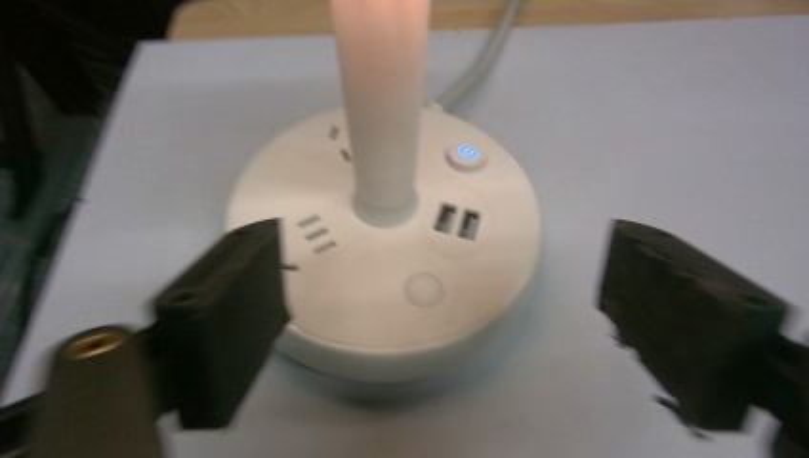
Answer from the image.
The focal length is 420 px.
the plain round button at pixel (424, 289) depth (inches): 5.3
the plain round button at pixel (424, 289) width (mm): 12
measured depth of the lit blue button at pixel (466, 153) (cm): 16.8
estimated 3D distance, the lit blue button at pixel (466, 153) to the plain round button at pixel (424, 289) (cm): 6.3
